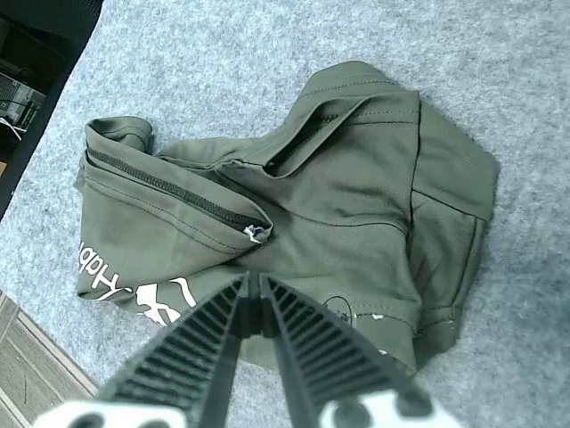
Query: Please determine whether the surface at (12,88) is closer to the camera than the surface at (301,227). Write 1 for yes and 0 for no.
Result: 0
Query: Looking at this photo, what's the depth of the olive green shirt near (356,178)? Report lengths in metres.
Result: about 0.236 m
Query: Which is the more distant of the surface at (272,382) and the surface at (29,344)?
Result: the surface at (29,344)
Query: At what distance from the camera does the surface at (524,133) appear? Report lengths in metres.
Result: about 0.216 m
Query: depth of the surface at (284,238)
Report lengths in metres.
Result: about 0.250 m
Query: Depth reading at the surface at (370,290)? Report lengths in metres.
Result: about 0.208 m
